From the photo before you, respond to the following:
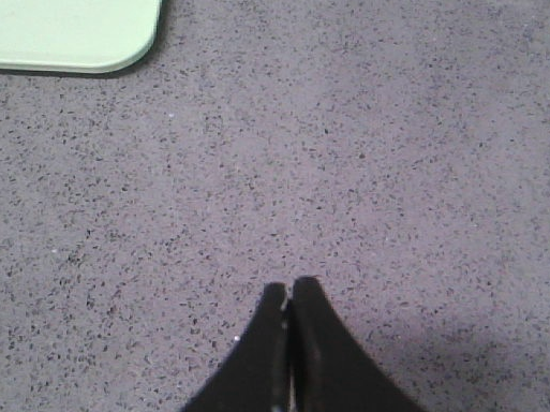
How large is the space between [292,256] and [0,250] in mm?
147

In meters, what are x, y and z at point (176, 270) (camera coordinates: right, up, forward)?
(-0.050, -0.033, 0.271)

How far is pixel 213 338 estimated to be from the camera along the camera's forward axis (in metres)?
0.256

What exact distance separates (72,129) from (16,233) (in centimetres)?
6.7

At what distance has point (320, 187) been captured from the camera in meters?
0.295

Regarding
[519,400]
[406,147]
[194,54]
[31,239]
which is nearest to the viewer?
[519,400]

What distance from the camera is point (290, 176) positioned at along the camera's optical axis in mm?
297

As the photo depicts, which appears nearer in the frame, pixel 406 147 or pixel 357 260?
pixel 357 260

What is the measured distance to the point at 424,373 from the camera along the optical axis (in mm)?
251

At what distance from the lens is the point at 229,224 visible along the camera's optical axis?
0.928 feet

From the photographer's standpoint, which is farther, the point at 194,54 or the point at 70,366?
the point at 194,54

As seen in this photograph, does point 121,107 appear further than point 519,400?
Yes

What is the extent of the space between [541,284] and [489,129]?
9.7 cm

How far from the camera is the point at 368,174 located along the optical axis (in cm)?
29.9

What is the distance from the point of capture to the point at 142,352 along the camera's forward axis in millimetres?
253

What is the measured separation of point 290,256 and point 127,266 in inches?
3.25

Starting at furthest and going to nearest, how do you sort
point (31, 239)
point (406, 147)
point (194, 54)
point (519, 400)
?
point (194, 54) > point (406, 147) > point (31, 239) > point (519, 400)

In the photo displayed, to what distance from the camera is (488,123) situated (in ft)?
1.041

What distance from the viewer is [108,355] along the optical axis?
0.252 metres

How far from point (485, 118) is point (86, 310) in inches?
9.81

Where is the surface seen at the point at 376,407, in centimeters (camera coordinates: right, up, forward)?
(1.3, -2.6, 6.9)

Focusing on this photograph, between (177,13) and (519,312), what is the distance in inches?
10.85

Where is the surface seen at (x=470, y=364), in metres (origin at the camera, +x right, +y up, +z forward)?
(0.092, -0.074, 0.254)
